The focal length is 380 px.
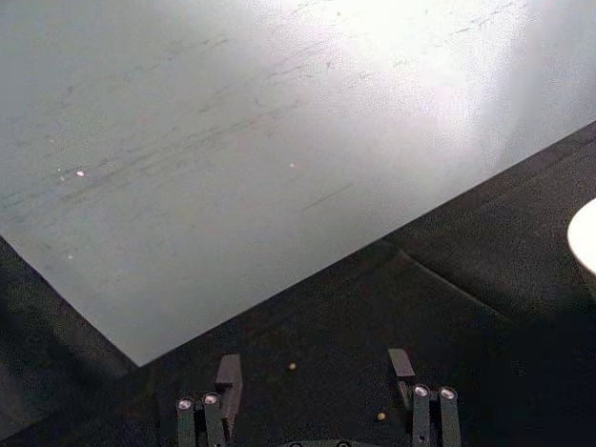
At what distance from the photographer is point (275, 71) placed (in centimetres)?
63.8

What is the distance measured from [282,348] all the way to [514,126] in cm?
78.9

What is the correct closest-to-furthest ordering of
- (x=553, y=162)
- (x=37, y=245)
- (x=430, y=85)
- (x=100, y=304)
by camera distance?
(x=553, y=162)
(x=37, y=245)
(x=100, y=304)
(x=430, y=85)

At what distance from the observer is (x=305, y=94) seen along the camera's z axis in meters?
0.667

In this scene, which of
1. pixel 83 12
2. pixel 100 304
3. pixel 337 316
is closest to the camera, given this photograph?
pixel 337 316

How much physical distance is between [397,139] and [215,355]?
56.3 centimetres

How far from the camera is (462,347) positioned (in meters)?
0.284

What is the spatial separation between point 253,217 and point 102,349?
32.8 centimetres

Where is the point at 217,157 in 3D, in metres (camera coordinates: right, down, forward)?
(-0.139, -0.115, 0.653)

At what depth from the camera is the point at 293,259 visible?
0.767 metres

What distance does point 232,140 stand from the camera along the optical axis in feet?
2.136

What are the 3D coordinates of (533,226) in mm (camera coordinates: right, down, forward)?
(235, 3, 371)

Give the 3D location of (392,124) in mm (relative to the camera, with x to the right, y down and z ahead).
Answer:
(188, -197, 743)

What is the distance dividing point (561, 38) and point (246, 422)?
3.218ft

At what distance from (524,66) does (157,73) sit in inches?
29.59

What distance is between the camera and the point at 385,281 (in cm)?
37.7

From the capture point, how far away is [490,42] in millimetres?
757

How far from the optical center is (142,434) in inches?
12.73

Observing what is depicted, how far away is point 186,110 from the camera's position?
2.009 ft

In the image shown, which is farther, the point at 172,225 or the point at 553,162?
the point at 172,225

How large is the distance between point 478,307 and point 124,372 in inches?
21.77

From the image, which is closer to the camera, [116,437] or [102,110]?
[116,437]

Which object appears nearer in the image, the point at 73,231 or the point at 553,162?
the point at 553,162
